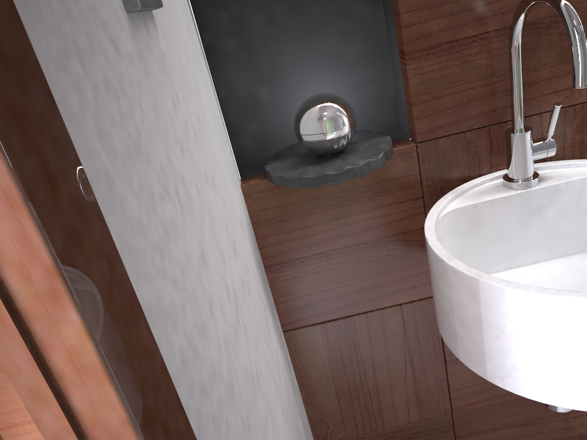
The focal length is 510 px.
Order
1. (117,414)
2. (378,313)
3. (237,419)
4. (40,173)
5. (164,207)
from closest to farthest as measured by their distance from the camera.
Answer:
(40,173) < (117,414) < (164,207) < (237,419) < (378,313)

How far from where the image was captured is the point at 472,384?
1098 millimetres

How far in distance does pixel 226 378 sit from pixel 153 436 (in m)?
0.19

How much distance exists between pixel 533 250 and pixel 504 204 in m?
0.11

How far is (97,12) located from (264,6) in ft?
2.02

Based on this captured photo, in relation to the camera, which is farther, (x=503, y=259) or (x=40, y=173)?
(x=503, y=259)

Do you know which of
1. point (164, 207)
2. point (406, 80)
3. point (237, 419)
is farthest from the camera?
point (406, 80)

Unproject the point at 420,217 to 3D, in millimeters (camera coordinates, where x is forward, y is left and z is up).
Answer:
(932, -233, 5)

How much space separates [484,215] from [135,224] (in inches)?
27.3

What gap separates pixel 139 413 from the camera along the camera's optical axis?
23 cm

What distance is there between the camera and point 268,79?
3.04ft

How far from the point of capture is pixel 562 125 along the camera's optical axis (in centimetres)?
88

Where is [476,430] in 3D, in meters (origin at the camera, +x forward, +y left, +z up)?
(1.16, -0.42, -0.48)

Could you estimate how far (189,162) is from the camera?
49 centimetres

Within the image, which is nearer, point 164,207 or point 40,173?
point 40,173

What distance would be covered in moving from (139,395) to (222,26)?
775 millimetres

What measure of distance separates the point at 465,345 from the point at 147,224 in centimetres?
54

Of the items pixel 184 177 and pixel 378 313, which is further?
pixel 378 313

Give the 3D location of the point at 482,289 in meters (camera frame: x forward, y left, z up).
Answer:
(0.63, -0.23, -0.09)

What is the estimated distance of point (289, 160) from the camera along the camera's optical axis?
87 cm

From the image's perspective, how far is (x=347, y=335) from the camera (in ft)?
3.36

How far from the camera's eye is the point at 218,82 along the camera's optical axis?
0.92 meters

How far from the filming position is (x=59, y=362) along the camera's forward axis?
0.21 metres
